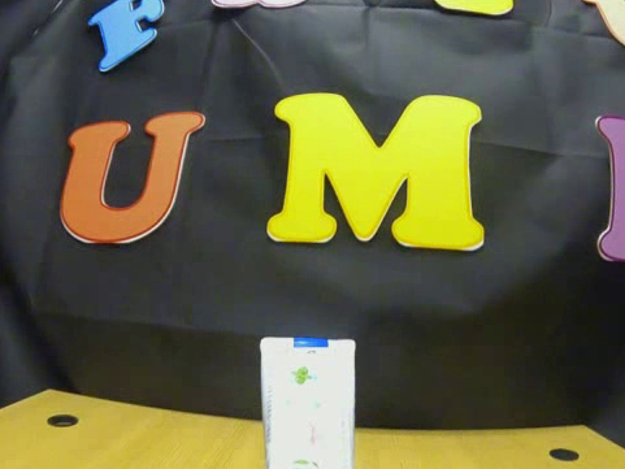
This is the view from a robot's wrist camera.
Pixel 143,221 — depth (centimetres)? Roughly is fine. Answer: 69 cm
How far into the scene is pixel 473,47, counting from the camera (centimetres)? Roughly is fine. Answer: 70 cm
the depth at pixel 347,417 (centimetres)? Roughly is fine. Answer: 13 cm
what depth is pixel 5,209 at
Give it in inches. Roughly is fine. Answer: 27 in
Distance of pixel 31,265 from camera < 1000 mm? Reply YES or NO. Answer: YES
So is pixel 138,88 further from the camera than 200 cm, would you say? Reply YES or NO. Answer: NO
